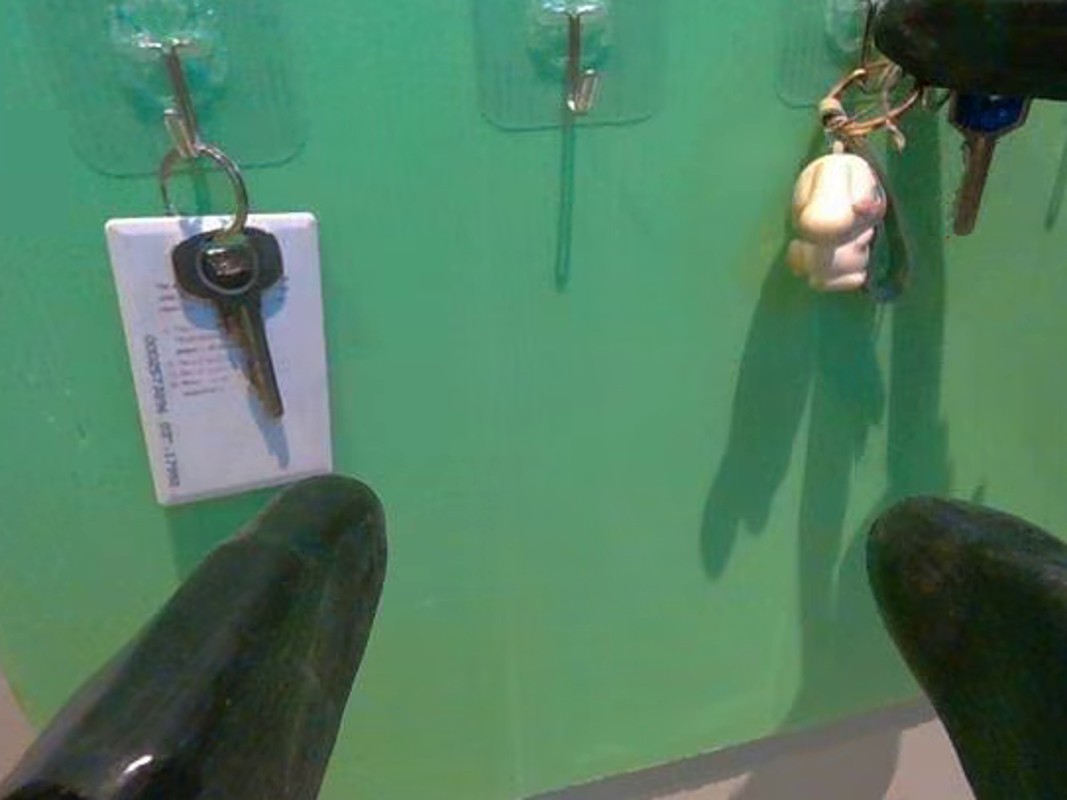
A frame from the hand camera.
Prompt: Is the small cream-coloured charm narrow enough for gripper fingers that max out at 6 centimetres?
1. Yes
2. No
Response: 1

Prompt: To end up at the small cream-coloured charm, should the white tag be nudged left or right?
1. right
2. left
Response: 1

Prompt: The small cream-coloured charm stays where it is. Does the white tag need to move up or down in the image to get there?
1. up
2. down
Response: 1

